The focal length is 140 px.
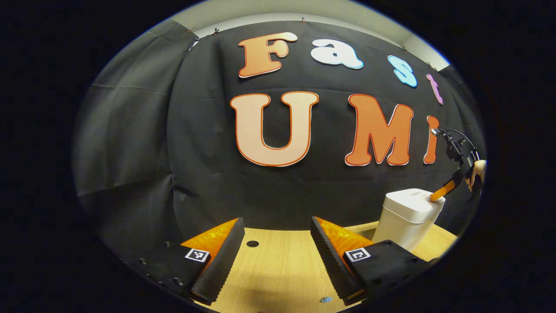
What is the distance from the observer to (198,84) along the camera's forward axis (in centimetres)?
46.5

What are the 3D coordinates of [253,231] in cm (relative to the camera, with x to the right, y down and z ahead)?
(-11.7, 40.6, 59.3)

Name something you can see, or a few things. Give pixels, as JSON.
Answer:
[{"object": "white bin", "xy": [406, 219]}, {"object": "wooden table", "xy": [278, 265]}]

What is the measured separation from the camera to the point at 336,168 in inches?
19.85

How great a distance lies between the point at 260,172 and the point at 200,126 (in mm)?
331

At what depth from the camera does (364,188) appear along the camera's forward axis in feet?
1.626

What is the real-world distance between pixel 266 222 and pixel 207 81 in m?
0.790

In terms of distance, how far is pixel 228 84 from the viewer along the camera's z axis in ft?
1.651

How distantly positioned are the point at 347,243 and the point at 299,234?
1.927 feet

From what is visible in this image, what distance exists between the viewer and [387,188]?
465mm

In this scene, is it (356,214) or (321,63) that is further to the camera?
(356,214)

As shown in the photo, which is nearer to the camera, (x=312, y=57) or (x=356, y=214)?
(x=312, y=57)

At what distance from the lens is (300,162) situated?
51.0 centimetres

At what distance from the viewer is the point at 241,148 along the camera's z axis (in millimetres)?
523

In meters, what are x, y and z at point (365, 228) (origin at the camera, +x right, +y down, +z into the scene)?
(0.436, 0.394, 0.510)

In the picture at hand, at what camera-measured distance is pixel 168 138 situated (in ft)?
1.416

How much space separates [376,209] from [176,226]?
915 millimetres
